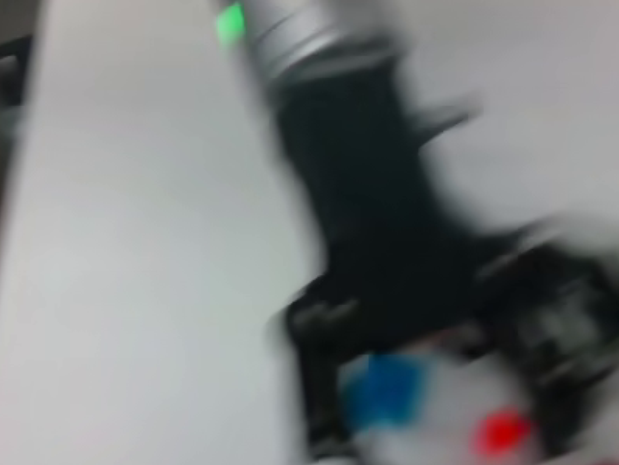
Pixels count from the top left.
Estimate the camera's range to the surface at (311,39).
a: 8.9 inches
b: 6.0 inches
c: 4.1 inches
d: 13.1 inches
d
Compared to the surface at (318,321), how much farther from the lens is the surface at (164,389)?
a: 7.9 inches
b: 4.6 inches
b
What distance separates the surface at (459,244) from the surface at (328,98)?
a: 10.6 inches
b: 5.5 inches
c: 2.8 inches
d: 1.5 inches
c
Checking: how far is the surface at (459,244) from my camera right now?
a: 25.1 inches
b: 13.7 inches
b
